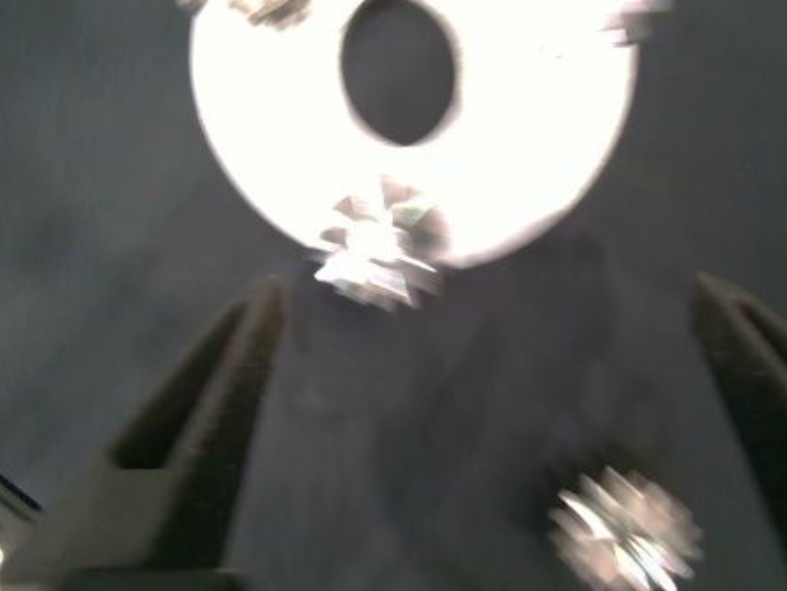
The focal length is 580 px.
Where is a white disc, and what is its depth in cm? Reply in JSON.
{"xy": [510, 158], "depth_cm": 20.8}
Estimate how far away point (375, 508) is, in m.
0.255
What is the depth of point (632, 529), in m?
0.247
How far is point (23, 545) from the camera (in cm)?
6.8
